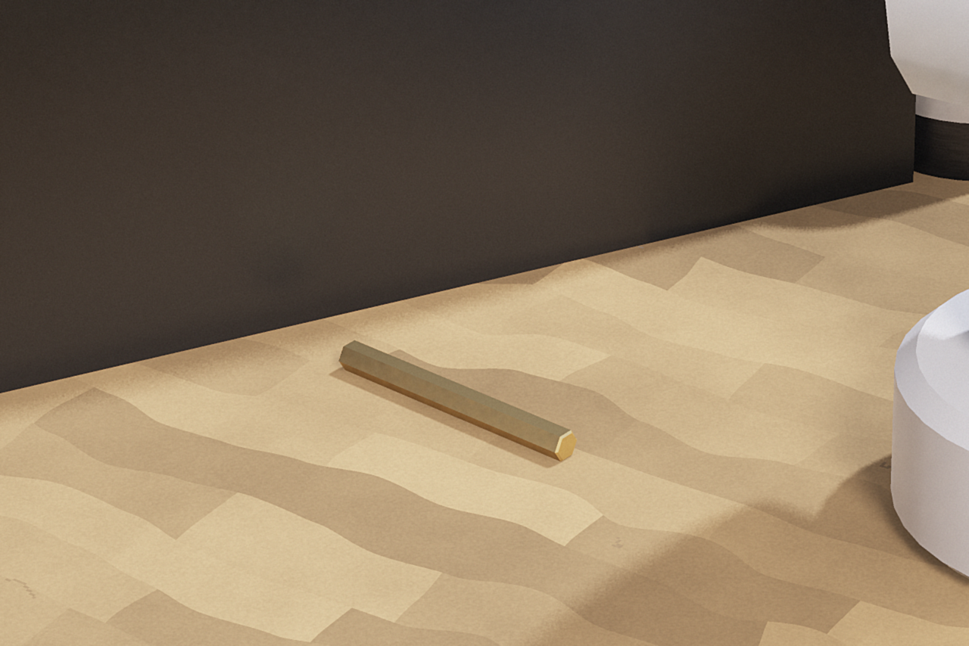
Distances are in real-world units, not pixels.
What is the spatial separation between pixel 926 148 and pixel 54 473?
0.749 ft

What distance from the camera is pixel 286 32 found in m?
0.687

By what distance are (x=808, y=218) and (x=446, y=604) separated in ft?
0.577

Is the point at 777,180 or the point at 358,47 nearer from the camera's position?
the point at 358,47

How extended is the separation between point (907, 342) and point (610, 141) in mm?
118

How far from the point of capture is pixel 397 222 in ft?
2.357

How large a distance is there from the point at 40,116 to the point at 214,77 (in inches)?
1.49

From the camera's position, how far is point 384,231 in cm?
71.8

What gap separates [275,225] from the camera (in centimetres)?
70.6

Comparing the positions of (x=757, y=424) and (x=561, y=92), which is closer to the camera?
(x=757, y=424)

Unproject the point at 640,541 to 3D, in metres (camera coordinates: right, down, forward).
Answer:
(0.030, 0.043, 0.638)

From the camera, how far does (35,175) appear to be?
678 mm

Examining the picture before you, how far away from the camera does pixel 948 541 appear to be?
2.024 ft

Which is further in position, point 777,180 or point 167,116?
point 777,180

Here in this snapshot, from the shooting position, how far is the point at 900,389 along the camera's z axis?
2.047 feet

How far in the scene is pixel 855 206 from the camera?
76.0 centimetres

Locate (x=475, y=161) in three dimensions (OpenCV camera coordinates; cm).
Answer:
(-0.2, -3.5, 71.9)

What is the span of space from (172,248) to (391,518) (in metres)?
0.088

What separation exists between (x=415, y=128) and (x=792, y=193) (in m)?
0.099

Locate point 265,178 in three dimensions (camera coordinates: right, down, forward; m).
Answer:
(-0.047, -0.031, 0.700)

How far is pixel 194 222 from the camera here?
0.698 m
